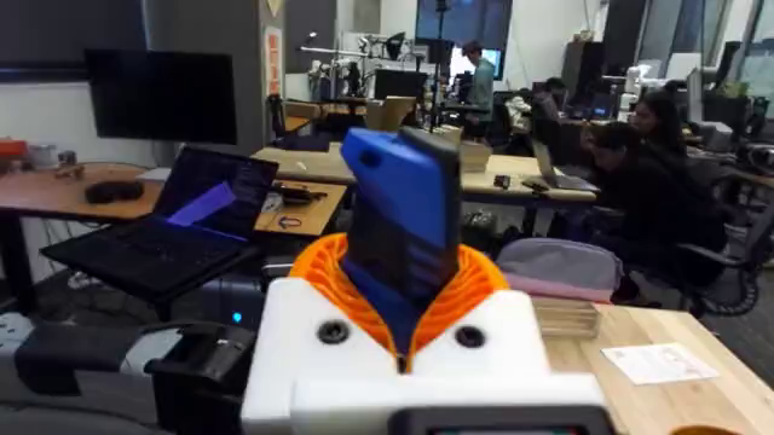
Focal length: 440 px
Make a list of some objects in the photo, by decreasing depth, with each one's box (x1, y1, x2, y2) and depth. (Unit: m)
- black monitor: [589, 93, 616, 120], 5.011 m
- black monitor: [715, 41, 741, 87], 4.755 m
- black monitor: [375, 69, 428, 100], 4.688 m
- cardboard box: [460, 140, 492, 173], 2.275 m
- black monitor: [86, 50, 237, 144], 1.728 m
- black office chair: [633, 201, 774, 318], 1.673 m
- laptop: [41, 147, 278, 298], 1.021 m
- white paper sheet: [601, 343, 718, 385], 0.726 m

